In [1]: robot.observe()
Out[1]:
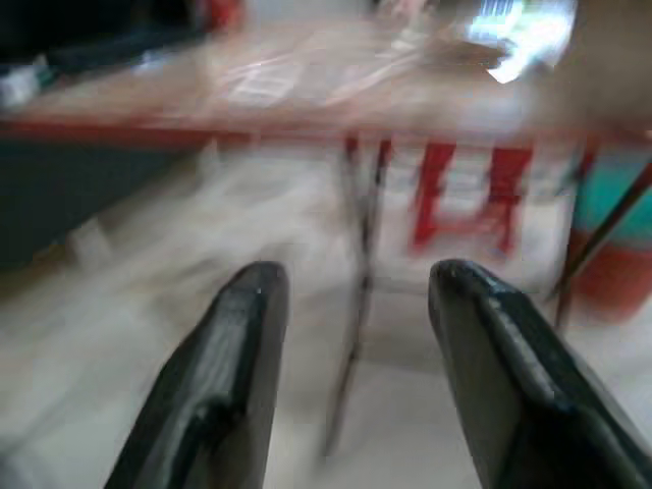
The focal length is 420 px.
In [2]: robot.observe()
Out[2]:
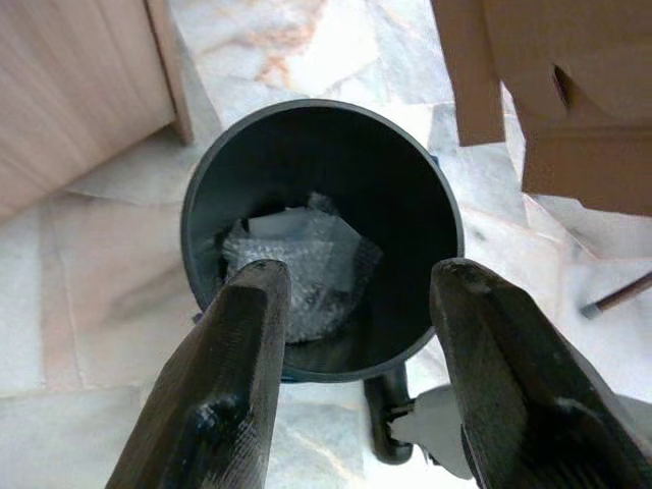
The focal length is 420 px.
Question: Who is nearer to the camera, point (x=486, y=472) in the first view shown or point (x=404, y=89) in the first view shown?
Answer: The closer one is point (x=486, y=472) in the first view shown.

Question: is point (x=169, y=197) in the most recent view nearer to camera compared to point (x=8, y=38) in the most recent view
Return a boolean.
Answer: false

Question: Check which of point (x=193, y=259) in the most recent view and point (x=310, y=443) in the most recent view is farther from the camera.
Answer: That's point (x=310, y=443) in the most recent view.

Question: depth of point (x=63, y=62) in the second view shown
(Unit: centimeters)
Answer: 37.1 cm from the camera.

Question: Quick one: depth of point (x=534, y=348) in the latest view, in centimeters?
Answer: I'd say 6.1 cm.

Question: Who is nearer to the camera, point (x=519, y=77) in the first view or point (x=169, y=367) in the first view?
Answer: Going with point (x=169, y=367) in the first view.

